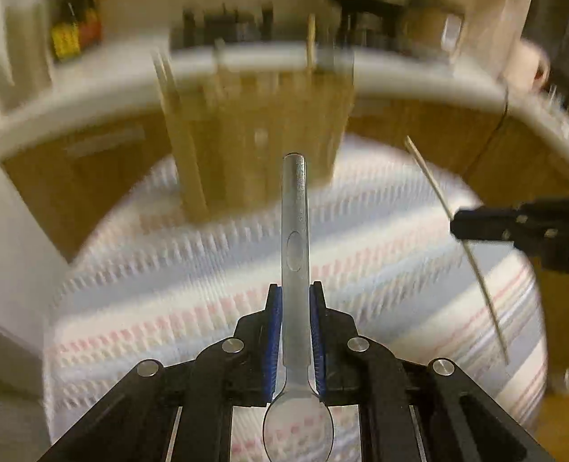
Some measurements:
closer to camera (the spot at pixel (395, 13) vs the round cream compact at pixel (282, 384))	not in this picture
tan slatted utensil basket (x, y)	(252, 138)
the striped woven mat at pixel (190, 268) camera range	10 in
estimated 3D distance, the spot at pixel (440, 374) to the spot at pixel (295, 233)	3 in
